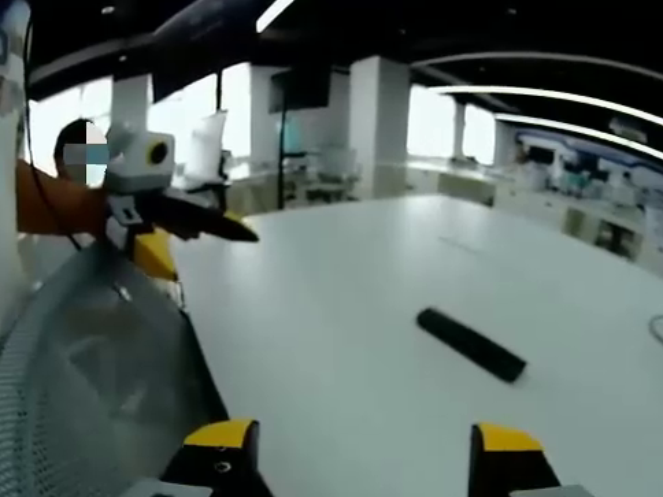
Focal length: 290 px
| the spot at (508, 336) z-depth (cm) | 31.7 |
| distance camera to the spot at (434, 55) (cm) | 316.1 |
| the spot at (178, 410) camera range (cm) | 22.3 |
| the spot at (376, 75) to the spot at (434, 55) straight line (cm) | 89.4 |
| how much farther the spot at (376, 75) is than the spot at (400, 301) (cm) | 294.5 |
| estimated 3D distance, the spot at (351, 67) to the spot at (400, 301) (cm) | 423.3 |
| distance camera to the spot at (400, 243) (cm) | 64.2 |
